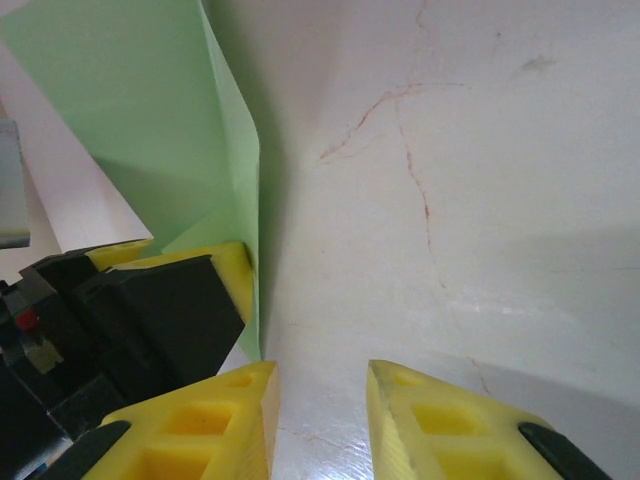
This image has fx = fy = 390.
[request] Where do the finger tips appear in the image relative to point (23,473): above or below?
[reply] Above.
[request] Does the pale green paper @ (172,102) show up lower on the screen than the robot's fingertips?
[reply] No.
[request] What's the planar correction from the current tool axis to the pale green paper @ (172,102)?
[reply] Left 7cm / up 5cm.
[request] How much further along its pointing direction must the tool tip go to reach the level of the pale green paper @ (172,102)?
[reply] 12cm.
